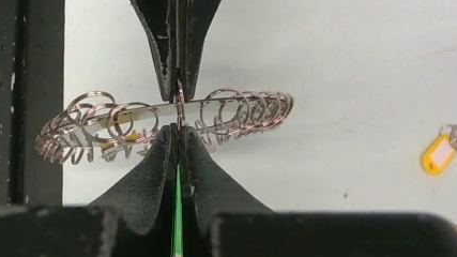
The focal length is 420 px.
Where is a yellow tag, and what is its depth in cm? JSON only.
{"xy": [440, 153], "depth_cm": 39.0}
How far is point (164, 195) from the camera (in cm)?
8.6
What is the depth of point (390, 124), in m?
0.40
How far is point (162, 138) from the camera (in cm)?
12.7
